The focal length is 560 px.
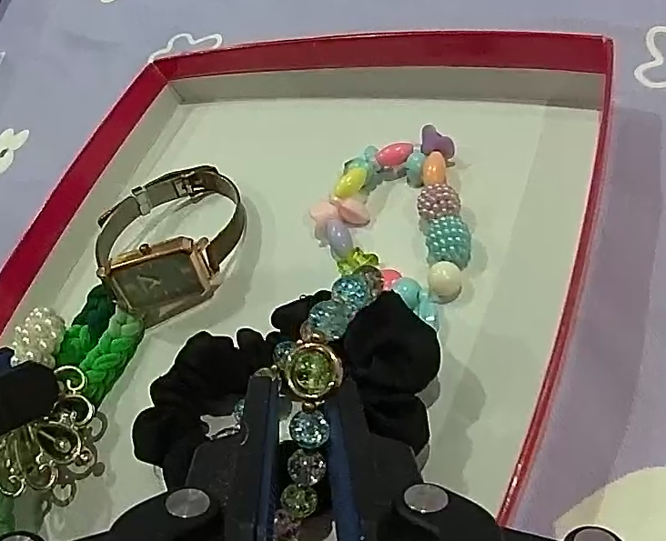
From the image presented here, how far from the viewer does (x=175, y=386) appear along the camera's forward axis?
15.1 cm

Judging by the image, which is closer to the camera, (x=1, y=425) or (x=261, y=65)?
(x=1, y=425)

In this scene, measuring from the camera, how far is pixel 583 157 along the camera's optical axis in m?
0.163

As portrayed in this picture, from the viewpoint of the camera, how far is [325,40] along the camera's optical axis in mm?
207

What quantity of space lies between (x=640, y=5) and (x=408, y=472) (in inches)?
7.77

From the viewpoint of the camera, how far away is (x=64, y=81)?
32.0 centimetres

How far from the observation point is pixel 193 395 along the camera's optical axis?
0.151 m

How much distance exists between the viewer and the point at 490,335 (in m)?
0.145

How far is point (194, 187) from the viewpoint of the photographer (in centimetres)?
22.0

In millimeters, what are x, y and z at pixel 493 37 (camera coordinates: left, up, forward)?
(-55, 77, 172)

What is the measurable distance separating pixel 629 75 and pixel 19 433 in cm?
24.7

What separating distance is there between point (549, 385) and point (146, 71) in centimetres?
23.1

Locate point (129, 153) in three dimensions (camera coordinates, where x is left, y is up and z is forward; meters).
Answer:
(0.096, 0.056, 0.250)

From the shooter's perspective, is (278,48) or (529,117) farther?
(278,48)

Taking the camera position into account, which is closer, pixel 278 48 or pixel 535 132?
pixel 535 132

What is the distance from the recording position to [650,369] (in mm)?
122

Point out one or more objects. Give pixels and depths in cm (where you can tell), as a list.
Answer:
- crystal bead bracelet (308,374)
- black scrunchie (205,384): 15.0 cm

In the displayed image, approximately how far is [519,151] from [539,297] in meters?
0.054
